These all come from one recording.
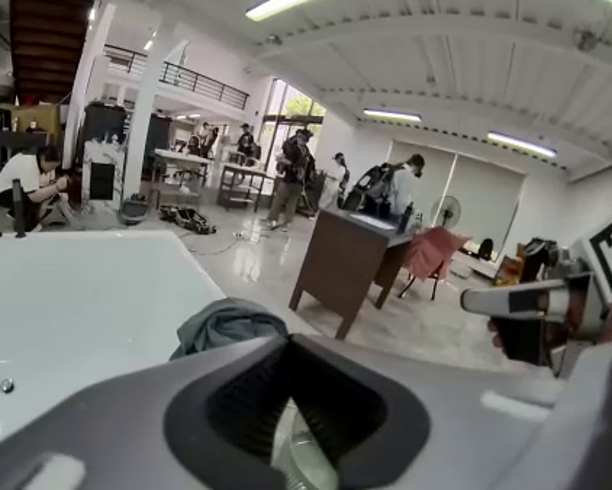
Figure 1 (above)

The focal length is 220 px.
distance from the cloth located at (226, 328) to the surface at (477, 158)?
5.71 meters
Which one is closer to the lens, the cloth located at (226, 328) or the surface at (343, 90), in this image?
the cloth located at (226, 328)
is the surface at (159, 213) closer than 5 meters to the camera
yes
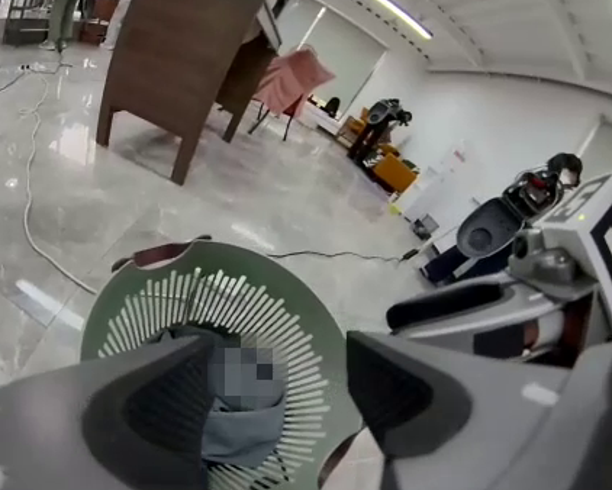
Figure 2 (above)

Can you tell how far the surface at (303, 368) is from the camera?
0.36 meters
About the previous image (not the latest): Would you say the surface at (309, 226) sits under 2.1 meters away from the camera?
no
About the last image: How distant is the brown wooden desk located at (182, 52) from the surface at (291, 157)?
1.41 meters
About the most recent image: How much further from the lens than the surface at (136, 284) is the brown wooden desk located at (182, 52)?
0.24 meters
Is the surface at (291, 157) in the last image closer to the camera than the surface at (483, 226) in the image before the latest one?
yes
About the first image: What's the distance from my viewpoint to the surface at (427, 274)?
2.10 meters
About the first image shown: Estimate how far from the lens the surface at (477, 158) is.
4.00 meters
